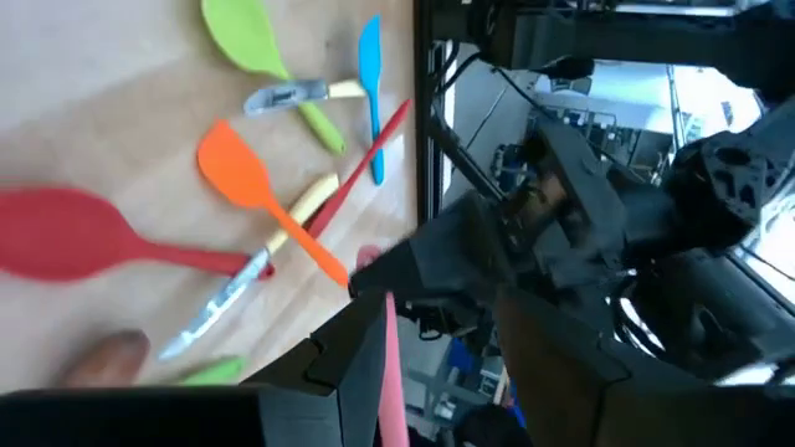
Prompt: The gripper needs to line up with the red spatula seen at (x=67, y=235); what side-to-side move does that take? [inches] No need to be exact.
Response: From here, 6 in to the left.

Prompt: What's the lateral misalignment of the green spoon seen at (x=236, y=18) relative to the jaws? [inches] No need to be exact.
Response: Estimate: 4 in to the left.

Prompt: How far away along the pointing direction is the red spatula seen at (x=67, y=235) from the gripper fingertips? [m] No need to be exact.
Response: Something like 0.07 m.

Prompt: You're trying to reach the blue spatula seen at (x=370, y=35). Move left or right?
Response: It's left for the blue spatula seen at (x=370, y=35).

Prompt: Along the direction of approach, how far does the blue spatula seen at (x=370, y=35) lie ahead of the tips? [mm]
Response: The blue spatula seen at (x=370, y=35): 298 mm.

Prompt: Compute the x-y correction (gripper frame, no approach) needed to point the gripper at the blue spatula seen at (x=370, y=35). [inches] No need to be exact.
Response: Move the gripper 1 in to the left and 4 in up.

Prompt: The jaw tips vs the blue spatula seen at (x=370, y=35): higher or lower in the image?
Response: In the image, the jaw tips appear lower than the blue spatula seen at (x=370, y=35).

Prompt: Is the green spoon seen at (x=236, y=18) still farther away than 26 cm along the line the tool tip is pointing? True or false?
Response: false

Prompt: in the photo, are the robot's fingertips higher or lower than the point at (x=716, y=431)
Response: In the photo, the robot's fingertips appear higher than the point at (x=716, y=431).

